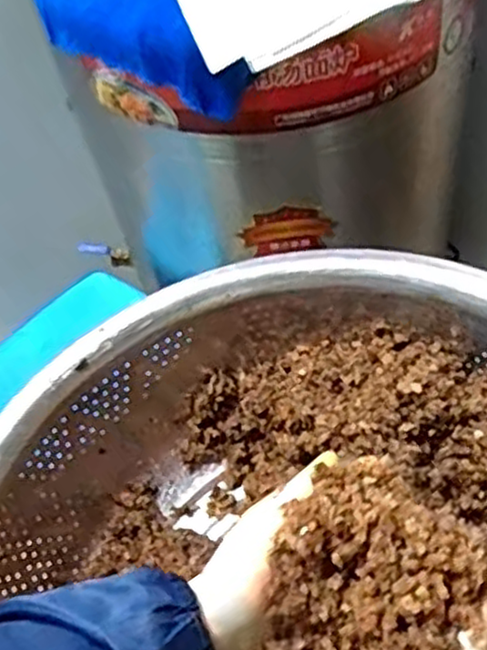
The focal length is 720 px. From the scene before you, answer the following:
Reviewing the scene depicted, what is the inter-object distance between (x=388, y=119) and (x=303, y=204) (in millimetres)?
156

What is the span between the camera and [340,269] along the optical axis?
634 mm

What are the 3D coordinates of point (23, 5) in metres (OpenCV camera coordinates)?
(-0.299, -0.432, 1.120)

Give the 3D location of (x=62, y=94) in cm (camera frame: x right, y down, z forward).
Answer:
(-27.6, -34.8, 123.1)

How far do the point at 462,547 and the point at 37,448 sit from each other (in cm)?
36.1

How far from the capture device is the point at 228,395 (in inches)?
26.79

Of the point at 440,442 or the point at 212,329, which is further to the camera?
the point at 212,329

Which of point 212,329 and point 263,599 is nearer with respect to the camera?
point 263,599

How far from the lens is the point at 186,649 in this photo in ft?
1.206

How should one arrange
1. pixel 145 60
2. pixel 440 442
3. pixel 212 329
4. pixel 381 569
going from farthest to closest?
pixel 145 60 → pixel 212 329 → pixel 440 442 → pixel 381 569

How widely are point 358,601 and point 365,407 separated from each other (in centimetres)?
21.9

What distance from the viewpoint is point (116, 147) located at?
1307mm

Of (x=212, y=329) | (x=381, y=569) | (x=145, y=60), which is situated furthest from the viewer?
(x=145, y=60)

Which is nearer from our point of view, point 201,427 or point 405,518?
point 405,518

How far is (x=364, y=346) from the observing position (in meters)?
0.652

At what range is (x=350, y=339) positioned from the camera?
0.668m

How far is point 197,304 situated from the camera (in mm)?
652

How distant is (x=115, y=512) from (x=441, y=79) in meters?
0.703

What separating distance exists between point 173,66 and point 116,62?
0.297 feet

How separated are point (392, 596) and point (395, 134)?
778 millimetres

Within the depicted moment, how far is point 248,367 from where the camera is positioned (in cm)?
69.5

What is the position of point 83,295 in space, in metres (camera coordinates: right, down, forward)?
(-0.261, -0.040, 1.247)

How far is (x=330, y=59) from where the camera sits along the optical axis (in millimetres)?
856
